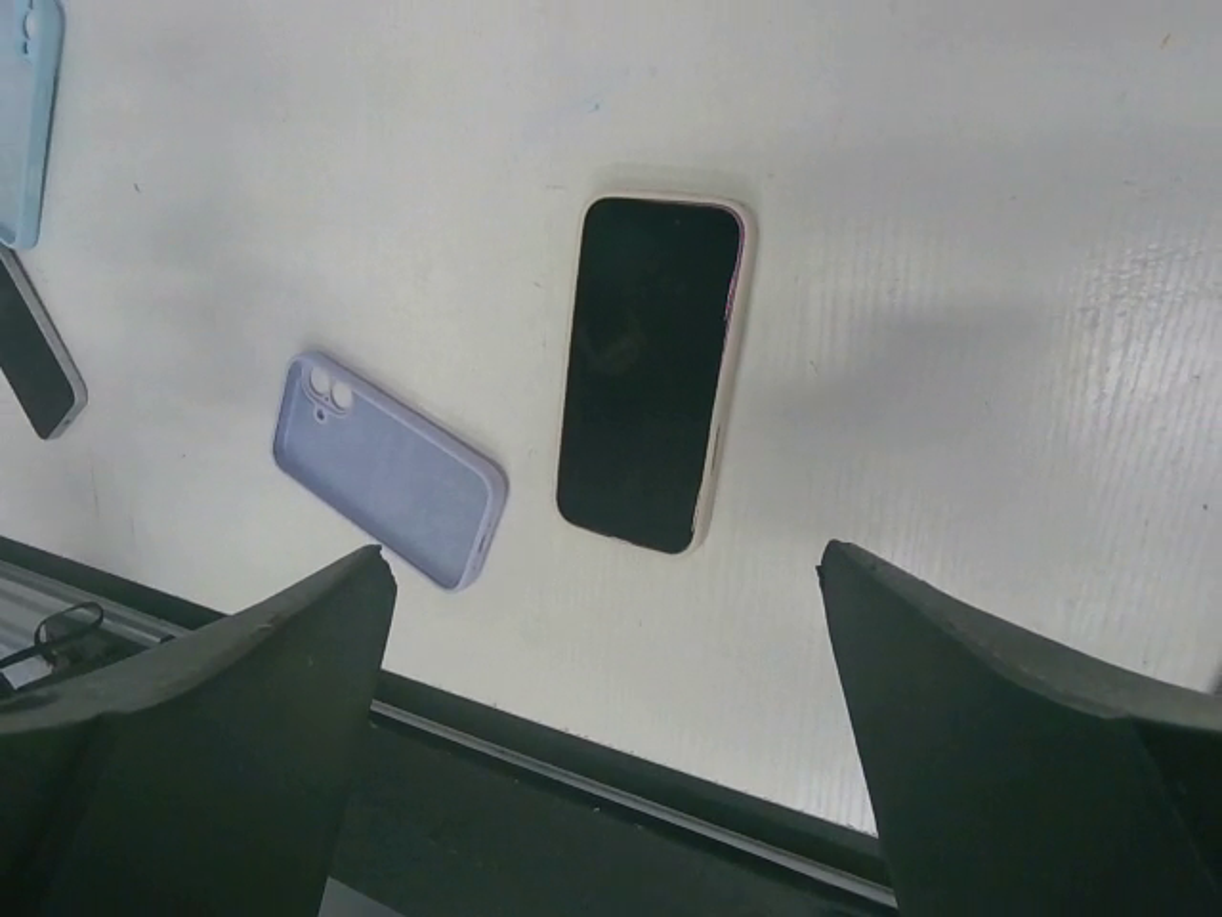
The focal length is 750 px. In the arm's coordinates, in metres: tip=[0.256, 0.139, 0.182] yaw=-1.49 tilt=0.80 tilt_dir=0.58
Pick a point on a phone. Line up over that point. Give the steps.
Phone: at (663, 262)
Where the gripper would land: (798, 435)
Offset right in the picture ≈ -0.055 m
Offset up in the picture ≈ 0.069 m
Picture right, in the arm's axes = (cos(yaw), sin(yaw)) = (cos(-1.49), sin(-1.49)) = (0.081, -0.997)
Picture up, in the arm's axes = (-sin(yaw), cos(yaw)) = (0.997, 0.081)
Move = offset right * picture right + offset up * picture up = -0.055 * (0.081, -0.997) + 0.069 * (0.997, 0.081) = (0.064, 0.060) m
Target = tip + move = (0.256, 0.139) + (0.064, 0.060) = (0.320, 0.199) m
Length of the move = sqrt(0.064^2 + 0.060^2) = 0.088 m
Lined up before the move (within 0.02 m)? 0.088 >= 0.02, so no
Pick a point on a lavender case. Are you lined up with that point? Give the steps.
Lavender case: at (375, 459)
Where the gripper would land: (798, 435)
Offset right in the picture ≈ -0.228 m
Offset up in the picture ≈ -0.029 m
Picture right, in the arm's axes = (cos(yaw), sin(yaw)) = (cos(-1.49), sin(-1.49)) = (0.081, -0.997)
Picture up, in the arm's axes = (-sin(yaw), cos(yaw)) = (0.997, 0.081)
Move = offset right * picture right + offset up * picture up = -0.228 * (0.081, -0.997) + (-0.029) * (0.997, 0.081) = (-0.047, 0.225) m
Target = tip + move = (0.256, 0.139) + (-0.047, 0.225) = (0.209, 0.364) m
Length of the move = sqrt((-0.047)^2 + 0.225^2) = 0.230 m
Lined up (within 0.02 m)? 0.230 >= 0.02, so no
